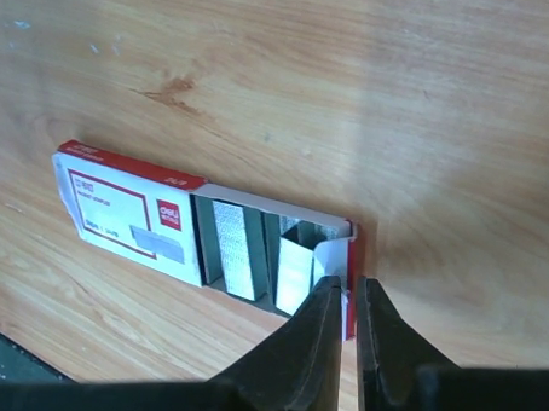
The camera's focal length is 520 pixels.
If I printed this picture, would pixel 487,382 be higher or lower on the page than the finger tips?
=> In the picture, pixel 487,382 appears lower than the finger tips.
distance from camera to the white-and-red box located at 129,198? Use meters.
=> Somewhere near 0.181 m.
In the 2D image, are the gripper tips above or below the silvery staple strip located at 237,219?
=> In the 2D image, the gripper tips are below the silvery staple strip located at 237,219.
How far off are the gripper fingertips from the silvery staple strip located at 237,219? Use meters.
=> 0.041 m away.
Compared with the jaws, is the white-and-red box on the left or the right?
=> left
